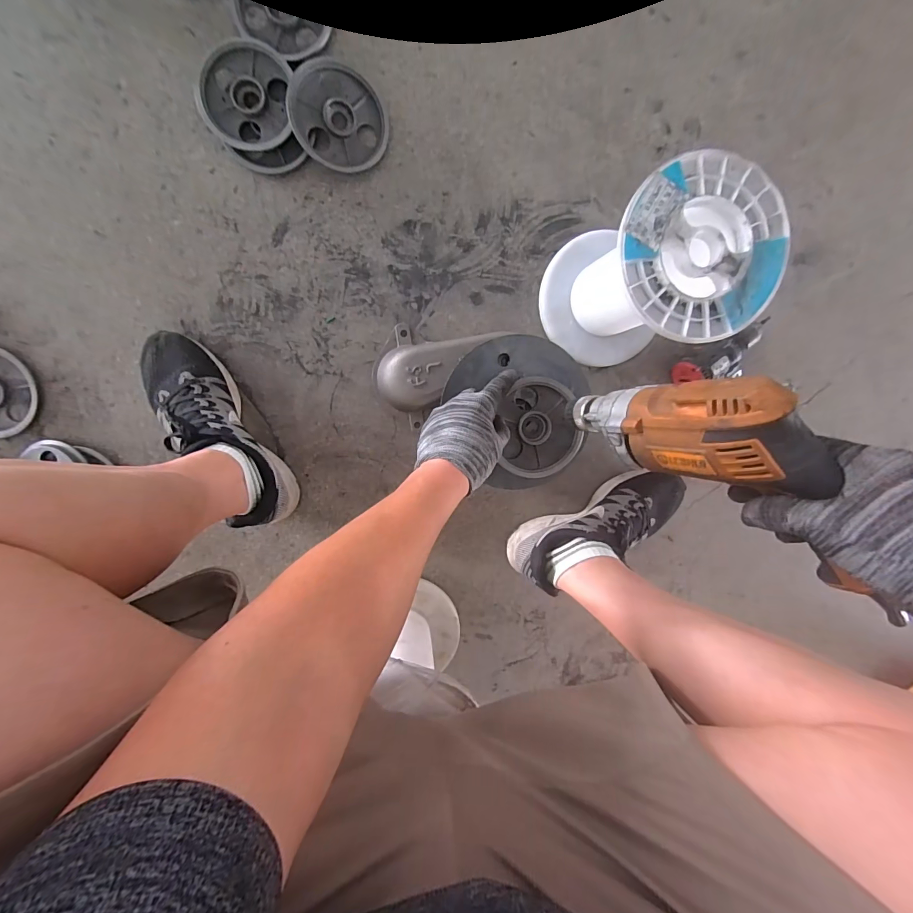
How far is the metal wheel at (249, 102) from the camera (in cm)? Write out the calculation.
Edges: (243, 39), (244, 152)
Actual span: about 14.5 cm
Apparent span = sqrt((244 - 243)^2 + (152 - 39)^2) = 113 px
Focal length: about 400 px
Distance = focal length * actual span / apparent span = 400 * 14.5 / 113 = 51.3 cm
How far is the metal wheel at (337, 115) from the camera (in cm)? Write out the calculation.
Edges: (337, 61), (337, 172)
Actual span: about 14.6 cm
Apparent span = 172 - 61 = 111 px
Distance = focal length * actual span / apparent span = 400 * 14.6 / 111 = 52.6 cm
